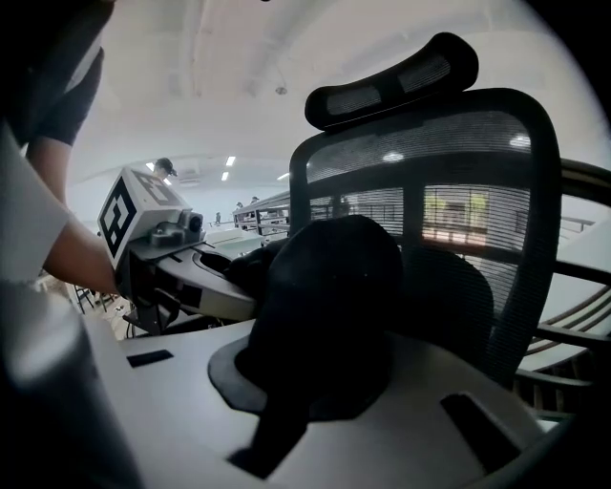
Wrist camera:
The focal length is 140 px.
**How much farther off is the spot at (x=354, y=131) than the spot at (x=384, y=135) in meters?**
0.037 meters

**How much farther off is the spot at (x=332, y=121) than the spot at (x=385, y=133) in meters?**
0.058 meters

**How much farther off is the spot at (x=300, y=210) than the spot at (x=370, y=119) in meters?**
0.137 meters

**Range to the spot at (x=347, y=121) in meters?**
0.246 meters

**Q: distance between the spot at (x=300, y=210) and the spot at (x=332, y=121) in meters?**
0.224 meters

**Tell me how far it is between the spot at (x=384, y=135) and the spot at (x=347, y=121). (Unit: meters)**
0.088 meters

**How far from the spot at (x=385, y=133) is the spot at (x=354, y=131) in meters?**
0.065 meters

